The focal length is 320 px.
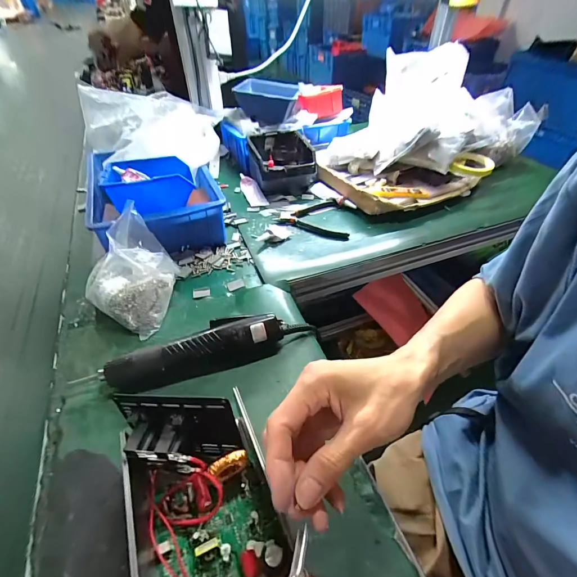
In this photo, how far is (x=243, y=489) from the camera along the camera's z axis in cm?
27.6

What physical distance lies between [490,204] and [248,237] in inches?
18.74

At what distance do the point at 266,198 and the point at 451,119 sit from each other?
1.942 ft

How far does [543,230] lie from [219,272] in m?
0.40

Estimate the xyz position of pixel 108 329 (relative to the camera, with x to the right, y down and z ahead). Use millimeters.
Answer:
(-235, 53, 414)

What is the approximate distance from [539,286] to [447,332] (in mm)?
99

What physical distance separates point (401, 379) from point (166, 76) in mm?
2054

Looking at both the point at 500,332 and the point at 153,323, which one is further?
the point at 153,323

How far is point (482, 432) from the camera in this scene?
377 mm

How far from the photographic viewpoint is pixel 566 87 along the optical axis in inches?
50.74

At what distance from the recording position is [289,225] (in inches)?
22.95

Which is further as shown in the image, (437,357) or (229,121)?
(229,121)

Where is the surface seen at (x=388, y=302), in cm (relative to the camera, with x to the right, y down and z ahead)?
(35.2, 4.8, 111.7)

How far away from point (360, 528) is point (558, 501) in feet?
0.53

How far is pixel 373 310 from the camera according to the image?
3.683 ft

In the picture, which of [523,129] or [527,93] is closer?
[523,129]

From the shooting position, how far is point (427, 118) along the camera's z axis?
34.33 inches

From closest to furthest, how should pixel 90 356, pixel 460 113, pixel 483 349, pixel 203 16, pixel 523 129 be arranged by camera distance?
pixel 483 349
pixel 90 356
pixel 203 16
pixel 523 129
pixel 460 113

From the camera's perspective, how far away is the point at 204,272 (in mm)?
498

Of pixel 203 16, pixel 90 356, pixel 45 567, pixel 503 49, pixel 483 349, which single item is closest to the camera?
pixel 45 567

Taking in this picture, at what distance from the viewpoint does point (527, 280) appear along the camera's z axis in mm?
302

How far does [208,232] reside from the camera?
52.3 centimetres

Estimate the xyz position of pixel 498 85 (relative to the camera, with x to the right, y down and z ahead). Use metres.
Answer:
(1.229, -1.189, 1.862)
